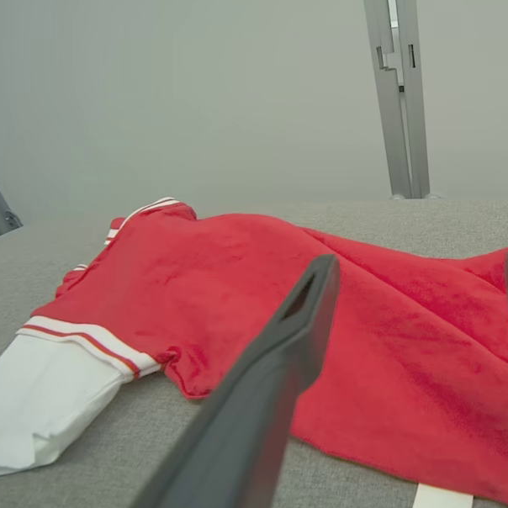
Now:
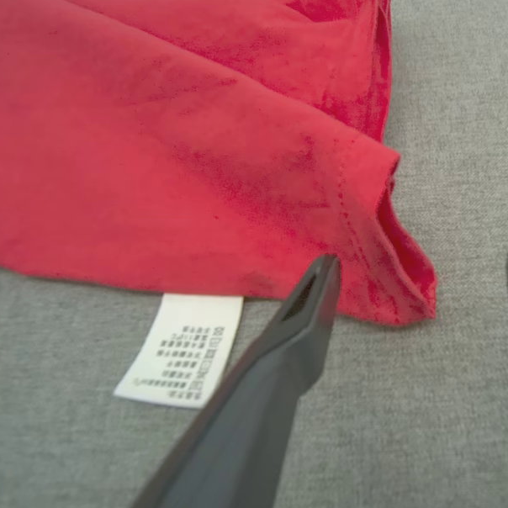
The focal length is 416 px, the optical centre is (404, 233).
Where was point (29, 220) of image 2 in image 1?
[322, 412]
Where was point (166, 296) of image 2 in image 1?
[420, 485]
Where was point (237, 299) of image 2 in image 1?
[469, 496]
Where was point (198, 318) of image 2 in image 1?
[443, 506]
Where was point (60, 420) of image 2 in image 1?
out of view
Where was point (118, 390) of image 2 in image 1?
out of view
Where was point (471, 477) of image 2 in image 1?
out of view
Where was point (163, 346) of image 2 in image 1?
out of view
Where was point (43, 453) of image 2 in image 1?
out of view
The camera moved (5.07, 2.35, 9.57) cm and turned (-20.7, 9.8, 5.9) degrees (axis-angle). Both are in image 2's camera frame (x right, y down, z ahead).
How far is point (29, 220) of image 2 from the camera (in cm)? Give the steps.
Match in image 1: (322, 412)
Lens distortion: too large to triangulate
Estimated depth ≈ 13.9 cm
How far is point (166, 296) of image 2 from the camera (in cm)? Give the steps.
Match in image 1: (420, 485)
Lens distortion: small
Without the rotation = (420, 485) rotated by (20.7, -9.8, -5.9) degrees = (366, 312)
Parallax in x = 366 - 166 = 200 px
Pixels from centre = 366 - 404 = -38 px
Depth = (focal length * move right - pixels from centre * move ahead) / parallax = (416 * 5.07 - (-38) * 9.57) / 200 = (2109.12 - (-363.66)) / 200 = 2472.78 / 200 = 12.4 cm
